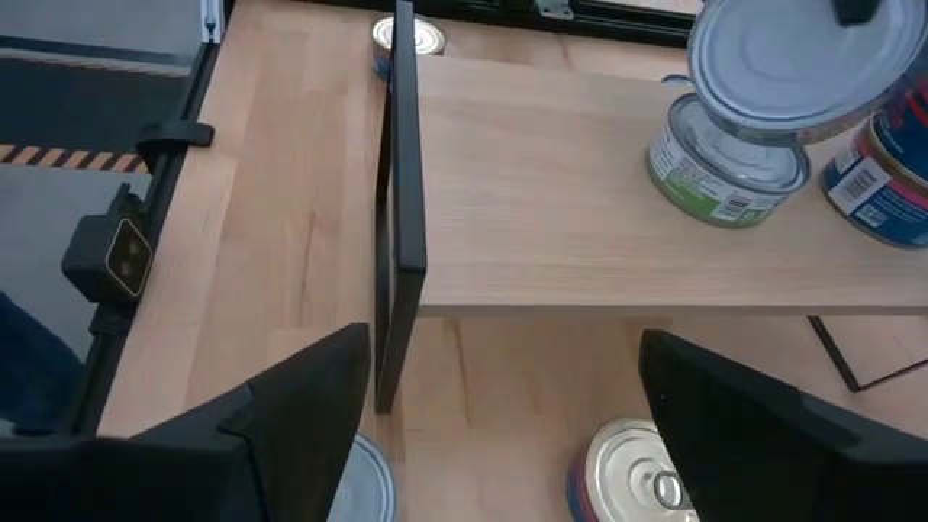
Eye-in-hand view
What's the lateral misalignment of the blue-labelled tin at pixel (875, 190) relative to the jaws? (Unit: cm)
About 23.4 cm right, I think.
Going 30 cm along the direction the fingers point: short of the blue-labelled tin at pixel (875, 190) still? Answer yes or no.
No.
